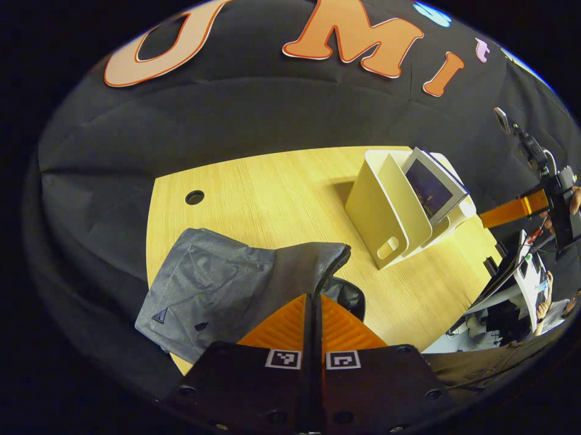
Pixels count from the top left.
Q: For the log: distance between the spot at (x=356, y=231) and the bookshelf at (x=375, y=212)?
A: ~10.7 cm
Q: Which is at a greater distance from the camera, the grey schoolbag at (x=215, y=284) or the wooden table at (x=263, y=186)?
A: the wooden table
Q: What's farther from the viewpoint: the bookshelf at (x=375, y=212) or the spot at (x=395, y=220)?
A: the bookshelf at (x=375, y=212)
